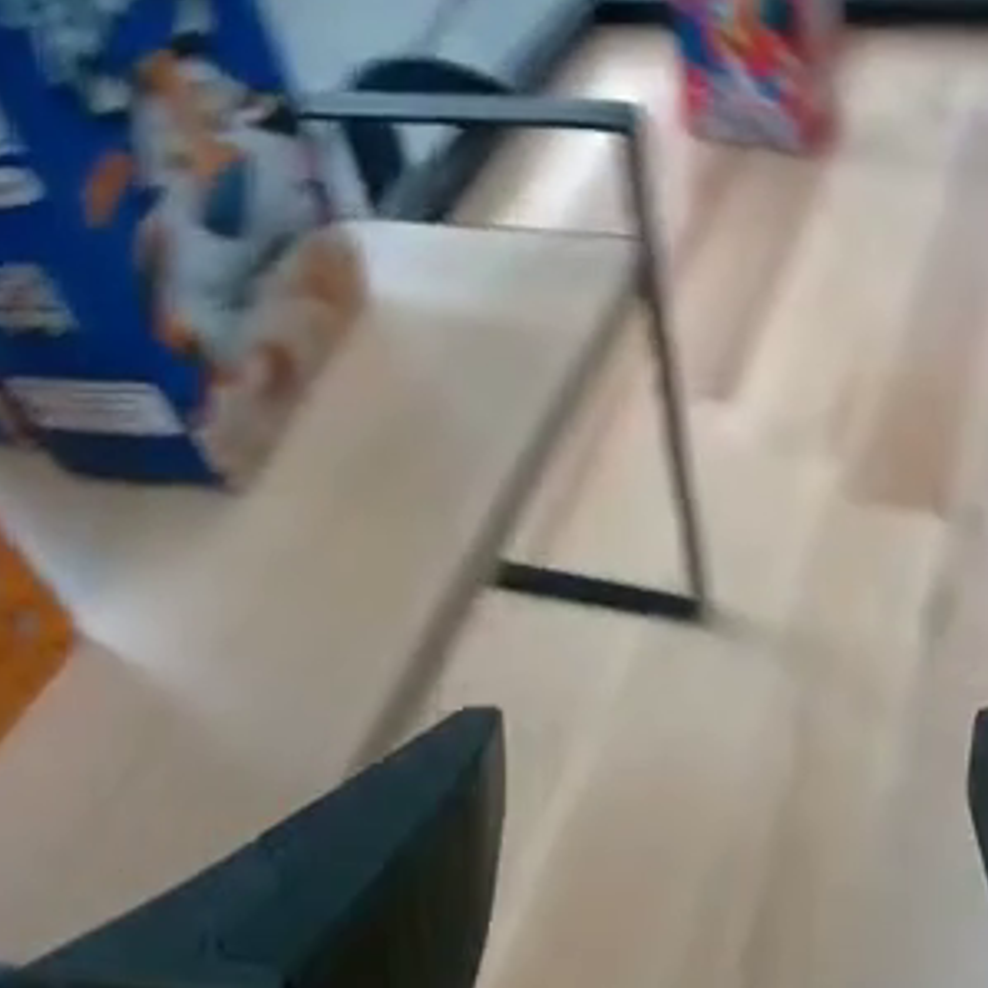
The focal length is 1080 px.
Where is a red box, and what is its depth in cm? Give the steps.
Location: (748, 107)
Endpoints: (682, 61), (834, 61)
Span in the image = 834 - 682 = 152 px
Physical span ≈ 7.7 cm
Distance from the camera = focal length · physical span / span in the image = 1080 · 7.7 / 152 = 54.7 cm
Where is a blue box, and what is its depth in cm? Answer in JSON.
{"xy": [41, 114], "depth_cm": 16.0}
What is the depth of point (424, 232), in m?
0.27
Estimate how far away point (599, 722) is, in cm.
34.6
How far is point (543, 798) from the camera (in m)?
0.33
